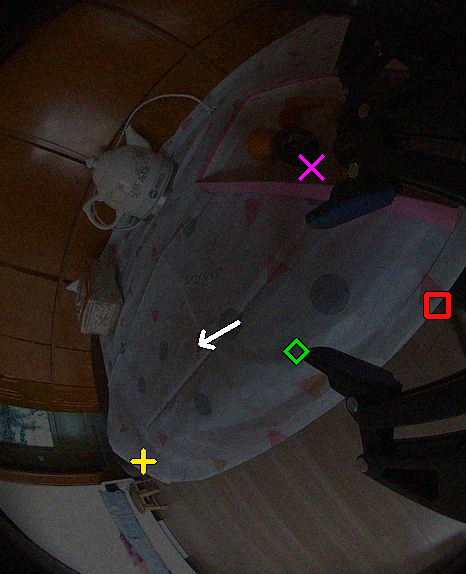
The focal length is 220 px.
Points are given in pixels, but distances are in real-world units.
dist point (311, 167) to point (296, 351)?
16.6 centimeters
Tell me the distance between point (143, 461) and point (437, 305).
44.9 centimeters
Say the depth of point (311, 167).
18.2 centimeters
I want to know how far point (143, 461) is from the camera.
25.5 centimeters
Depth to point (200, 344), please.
23.2 centimeters
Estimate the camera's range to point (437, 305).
12.3 centimeters
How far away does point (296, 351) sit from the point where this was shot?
16.6 centimeters
